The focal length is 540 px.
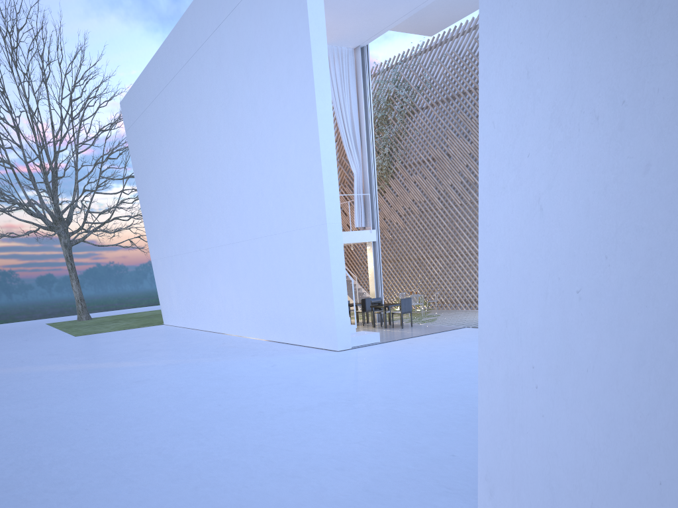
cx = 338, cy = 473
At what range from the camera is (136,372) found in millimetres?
6349

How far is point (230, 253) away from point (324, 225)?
2.85 metres

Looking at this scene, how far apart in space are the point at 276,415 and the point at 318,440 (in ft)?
2.49

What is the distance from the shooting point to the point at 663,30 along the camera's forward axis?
118cm

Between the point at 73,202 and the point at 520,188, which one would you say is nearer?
the point at 520,188

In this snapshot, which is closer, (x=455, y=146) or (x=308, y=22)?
(x=308, y=22)

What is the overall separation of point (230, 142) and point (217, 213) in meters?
1.16

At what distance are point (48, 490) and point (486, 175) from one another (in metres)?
2.54

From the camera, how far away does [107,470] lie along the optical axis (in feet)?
10.2

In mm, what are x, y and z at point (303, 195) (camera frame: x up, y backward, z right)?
(3152, -6184, -402)

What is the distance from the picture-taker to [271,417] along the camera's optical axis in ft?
12.7

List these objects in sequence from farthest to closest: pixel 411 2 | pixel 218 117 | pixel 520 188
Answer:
pixel 218 117, pixel 411 2, pixel 520 188

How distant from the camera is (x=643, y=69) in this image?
123 cm

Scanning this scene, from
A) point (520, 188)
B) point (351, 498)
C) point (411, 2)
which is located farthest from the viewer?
point (411, 2)

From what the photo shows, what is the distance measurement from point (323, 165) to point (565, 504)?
530 cm

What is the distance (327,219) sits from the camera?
593 centimetres

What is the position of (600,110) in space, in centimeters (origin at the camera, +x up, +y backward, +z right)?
(89, -133, 64)

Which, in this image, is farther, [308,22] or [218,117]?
[218,117]

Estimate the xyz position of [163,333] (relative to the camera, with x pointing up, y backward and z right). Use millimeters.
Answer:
(2700, -10562, -3408)

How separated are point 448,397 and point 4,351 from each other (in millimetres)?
9456

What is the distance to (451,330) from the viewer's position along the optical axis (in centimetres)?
730

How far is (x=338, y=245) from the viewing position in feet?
20.0

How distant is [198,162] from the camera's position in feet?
27.7
